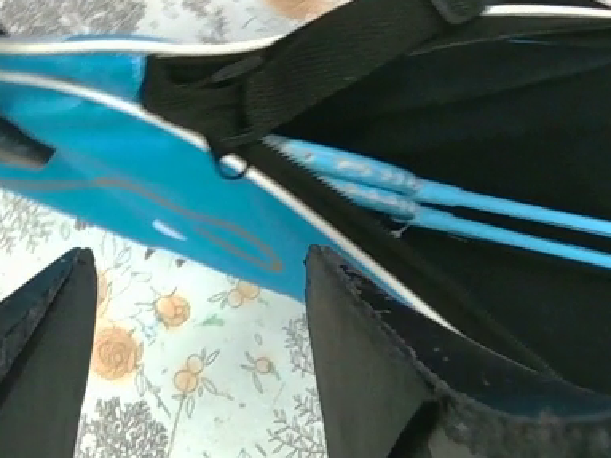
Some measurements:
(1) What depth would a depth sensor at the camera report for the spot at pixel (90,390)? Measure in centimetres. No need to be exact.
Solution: 36 cm, roughly.
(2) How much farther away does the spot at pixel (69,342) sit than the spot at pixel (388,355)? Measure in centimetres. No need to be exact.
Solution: Something like 3 cm.
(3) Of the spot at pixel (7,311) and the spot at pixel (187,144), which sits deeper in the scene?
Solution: The spot at pixel (187,144) is further.
